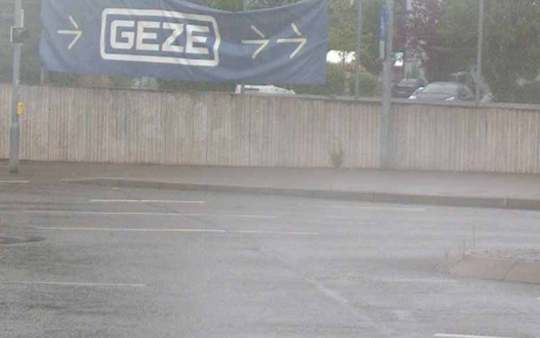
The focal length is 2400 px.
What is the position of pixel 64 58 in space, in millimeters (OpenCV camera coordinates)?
(-3872, -2077, 45092)

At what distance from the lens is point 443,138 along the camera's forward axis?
3925 cm

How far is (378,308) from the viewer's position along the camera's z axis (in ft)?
54.6

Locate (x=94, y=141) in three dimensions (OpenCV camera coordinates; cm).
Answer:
(-326, -52, 4454)

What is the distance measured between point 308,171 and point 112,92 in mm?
6537

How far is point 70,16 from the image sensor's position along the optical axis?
4507 centimetres

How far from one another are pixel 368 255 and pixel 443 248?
1260 millimetres

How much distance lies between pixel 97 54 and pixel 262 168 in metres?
5.35

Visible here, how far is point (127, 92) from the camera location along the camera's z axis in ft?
144

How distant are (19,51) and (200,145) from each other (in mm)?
7156

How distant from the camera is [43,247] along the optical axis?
2223cm

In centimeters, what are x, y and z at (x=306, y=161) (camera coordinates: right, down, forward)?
(63, -14, 4115)

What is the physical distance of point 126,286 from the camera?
18.4m

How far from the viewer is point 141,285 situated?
18307 mm

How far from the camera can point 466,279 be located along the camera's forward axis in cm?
1924

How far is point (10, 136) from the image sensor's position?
151ft

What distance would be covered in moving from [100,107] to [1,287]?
86.6 feet
